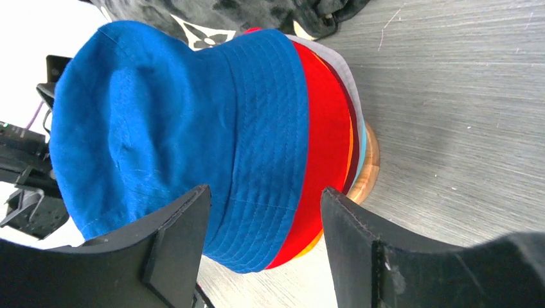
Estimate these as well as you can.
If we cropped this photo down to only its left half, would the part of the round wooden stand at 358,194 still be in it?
no
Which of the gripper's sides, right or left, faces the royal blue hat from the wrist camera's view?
left
